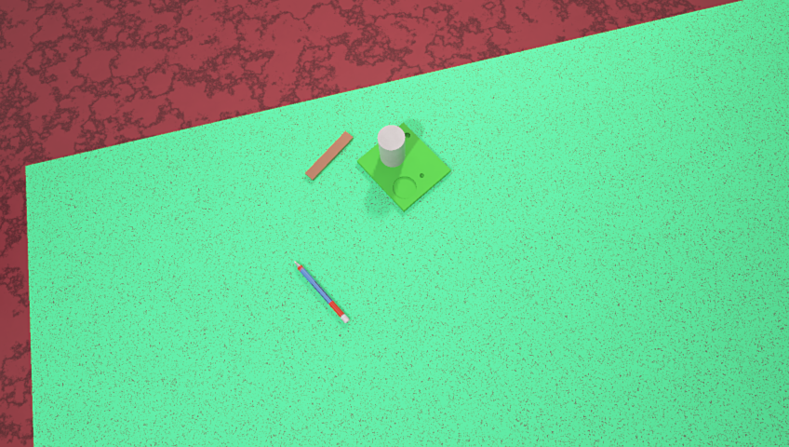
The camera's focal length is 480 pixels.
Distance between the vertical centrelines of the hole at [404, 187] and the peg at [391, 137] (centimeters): 5.9
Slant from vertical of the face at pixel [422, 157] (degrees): 90
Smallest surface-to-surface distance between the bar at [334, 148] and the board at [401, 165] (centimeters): 3.3
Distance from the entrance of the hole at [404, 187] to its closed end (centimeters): 0.3
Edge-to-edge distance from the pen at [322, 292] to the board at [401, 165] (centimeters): 17.5
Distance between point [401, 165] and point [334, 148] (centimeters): 11.5
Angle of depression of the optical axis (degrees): 74
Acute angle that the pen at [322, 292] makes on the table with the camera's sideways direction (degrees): 47
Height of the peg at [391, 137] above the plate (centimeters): 6.6
